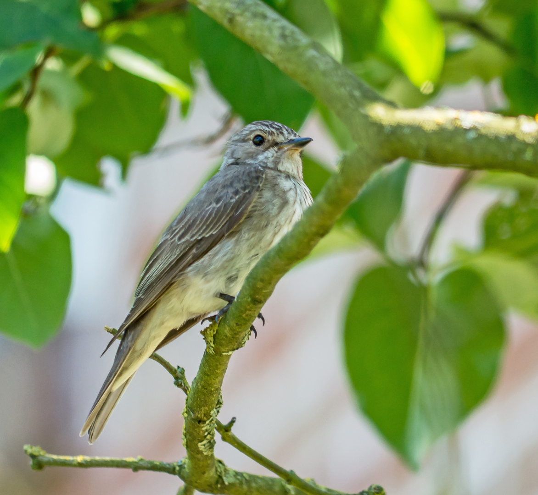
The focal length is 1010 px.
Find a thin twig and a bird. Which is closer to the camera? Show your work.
Thin twig: pixel (96, 462), depth ≈ 30.0 cm
Bird: pixel (209, 251), depth ≈ 39.6 cm
Depths: 30.0 < 39.6
Closer to the camera: thin twig
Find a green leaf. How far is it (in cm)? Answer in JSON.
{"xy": [420, 354], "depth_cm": 40.9}
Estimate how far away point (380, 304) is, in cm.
40.5
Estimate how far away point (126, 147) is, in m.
0.401
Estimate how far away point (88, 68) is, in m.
0.405
